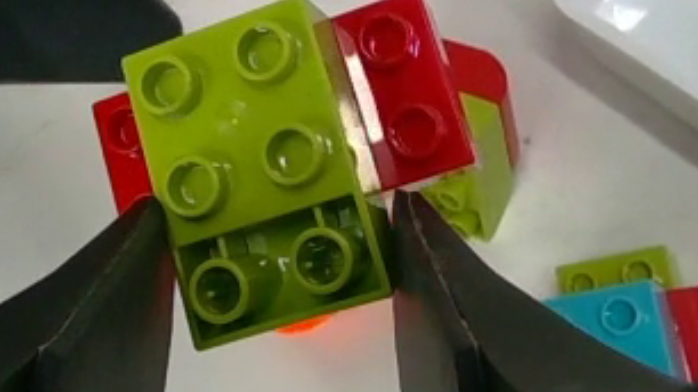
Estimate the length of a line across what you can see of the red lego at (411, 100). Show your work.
Physical size ~ 3.1 cm
Opposite edges: (379, 1), (436, 177)
Size in the image = sqrt((436 - 379)**2 + (177 - 1)**2) = 185 px
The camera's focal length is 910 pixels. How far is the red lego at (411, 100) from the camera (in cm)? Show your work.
Distance = focal length * physical size / size in the image = 910 * 3.1 / 185 = 15.2 cm
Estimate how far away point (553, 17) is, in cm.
30.7
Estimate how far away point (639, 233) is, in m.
0.269
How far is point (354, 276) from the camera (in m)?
0.129
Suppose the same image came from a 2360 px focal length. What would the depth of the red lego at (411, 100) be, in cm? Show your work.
Distance = focal length * physical size / size in the image = 2360 * 3.1 / 185 = 39.5 cm
